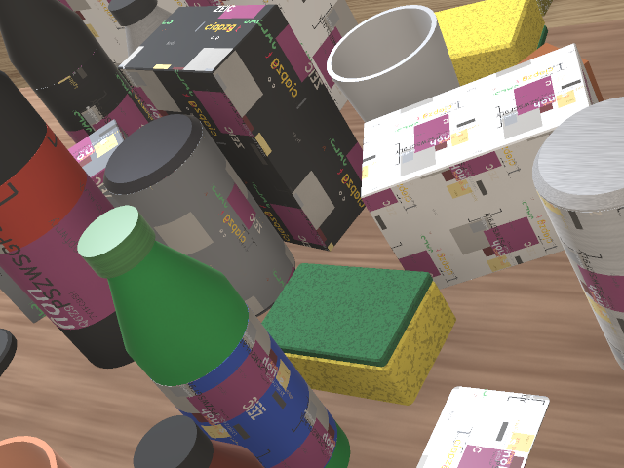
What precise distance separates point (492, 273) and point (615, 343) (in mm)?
121

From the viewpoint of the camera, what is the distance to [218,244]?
605 millimetres

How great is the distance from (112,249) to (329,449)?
158mm

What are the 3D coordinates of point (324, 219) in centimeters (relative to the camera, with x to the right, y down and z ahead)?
(0.8, -0.9, 64.8)

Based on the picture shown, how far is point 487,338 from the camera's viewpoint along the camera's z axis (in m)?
0.54

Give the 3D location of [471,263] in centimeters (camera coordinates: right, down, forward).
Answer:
(8.7, 1.6, 56.7)

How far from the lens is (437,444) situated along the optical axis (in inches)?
19.84

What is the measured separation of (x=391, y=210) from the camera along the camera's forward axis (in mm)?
546

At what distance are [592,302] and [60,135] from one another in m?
0.65

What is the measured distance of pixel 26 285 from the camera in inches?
25.01

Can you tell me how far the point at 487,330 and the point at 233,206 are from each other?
165mm

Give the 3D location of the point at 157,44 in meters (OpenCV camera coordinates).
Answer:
(-0.094, -0.116, 0.638)

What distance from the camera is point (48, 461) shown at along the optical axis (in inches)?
19.56

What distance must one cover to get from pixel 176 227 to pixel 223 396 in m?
0.15

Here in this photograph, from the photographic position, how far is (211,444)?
0.43 meters

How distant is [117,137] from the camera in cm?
74.8

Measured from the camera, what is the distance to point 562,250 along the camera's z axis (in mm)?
557

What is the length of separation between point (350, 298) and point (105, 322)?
7.08 inches
